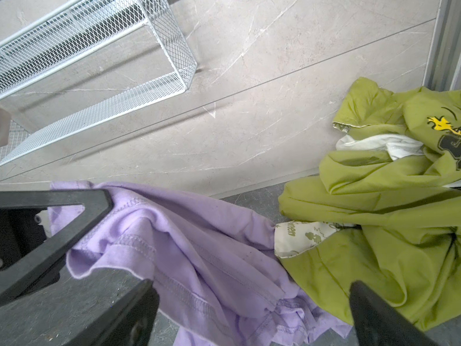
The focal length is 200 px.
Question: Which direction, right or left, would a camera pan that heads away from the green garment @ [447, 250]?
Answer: left

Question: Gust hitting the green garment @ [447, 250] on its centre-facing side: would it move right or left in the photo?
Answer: right

